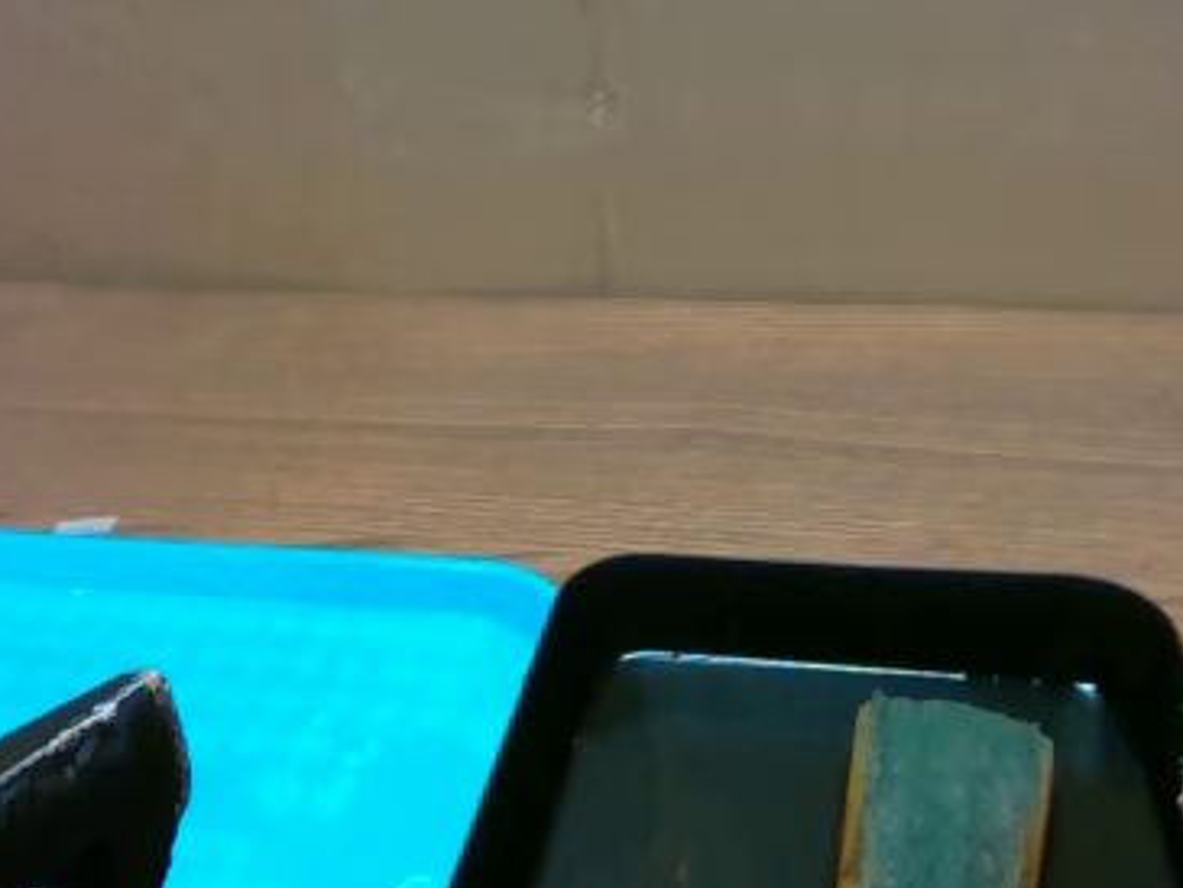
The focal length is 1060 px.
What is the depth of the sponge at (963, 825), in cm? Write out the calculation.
Physical span ≈ 5.0 cm
Edge pixels: (848, 810), (1044, 836)
Apparent span = √((1044 − 848)² + (836 − 810)²) = 198 px
Distance = focal length × physical span / apparent span = 1060 × 5.0 / 198 = 26.8 cm
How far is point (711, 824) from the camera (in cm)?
30.1
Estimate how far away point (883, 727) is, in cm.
29.7
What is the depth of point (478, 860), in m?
0.25
